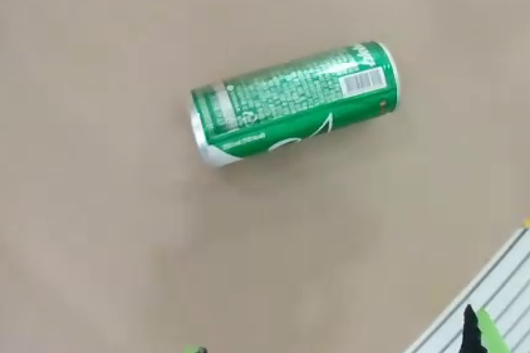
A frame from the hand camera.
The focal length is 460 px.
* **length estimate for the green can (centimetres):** 13.3
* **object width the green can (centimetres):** 4.9
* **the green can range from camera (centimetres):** 26.6
